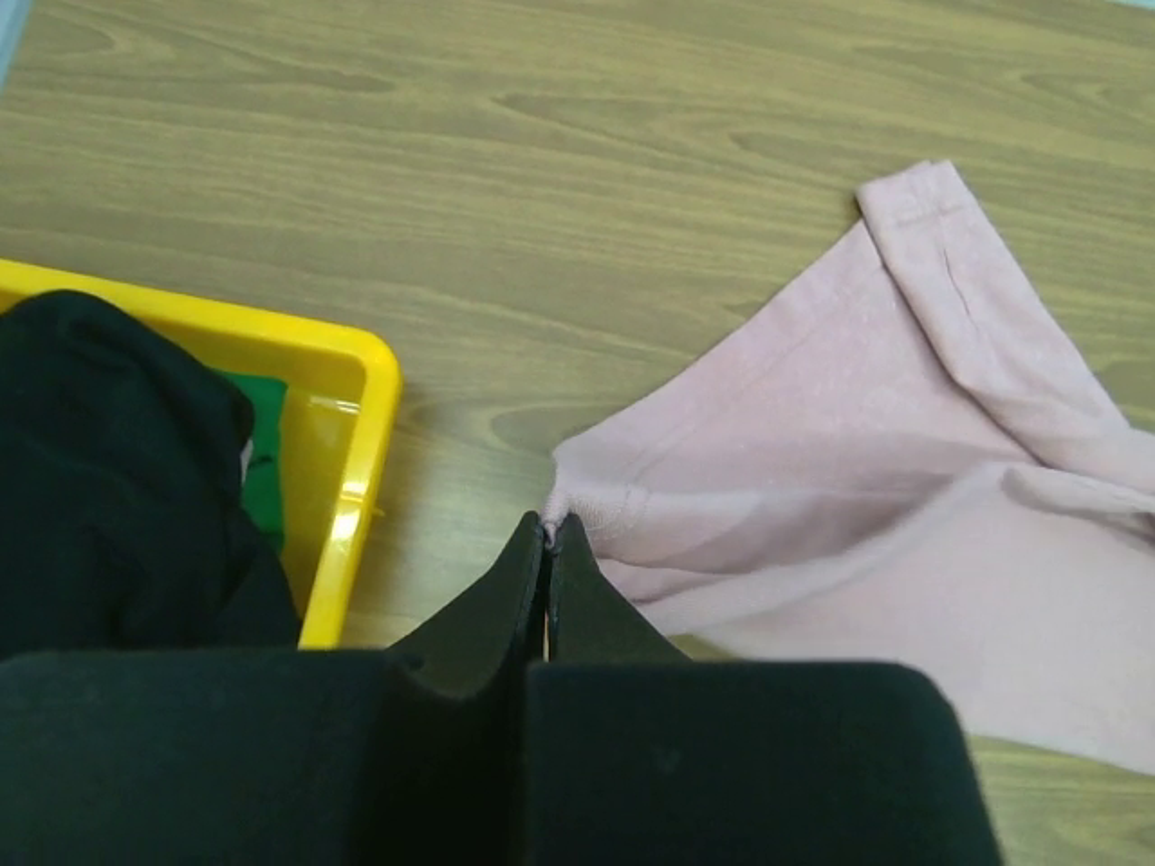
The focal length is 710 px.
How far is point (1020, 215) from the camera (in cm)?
37.3
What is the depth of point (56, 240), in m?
0.320
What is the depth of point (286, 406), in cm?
31.1
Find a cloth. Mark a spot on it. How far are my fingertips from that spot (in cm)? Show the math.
Where the fingertips would meet: pixel (551, 531), depth ≈ 14.9 cm
Cloth: pixel (896, 473), depth ≈ 33.0 cm
Forward = object depth - fingertip depth = 33.0 - 14.9 = 18.1 cm
Right of the fingertips ≈ 15.3 cm
Down from the fingertips ≈ -0.4 cm
Total distance = sqrt(forward^2 + right^2 + down^2) = sqrt(18.1^2 + 15.3^2 + (-0.4)^2) = 23.7 cm
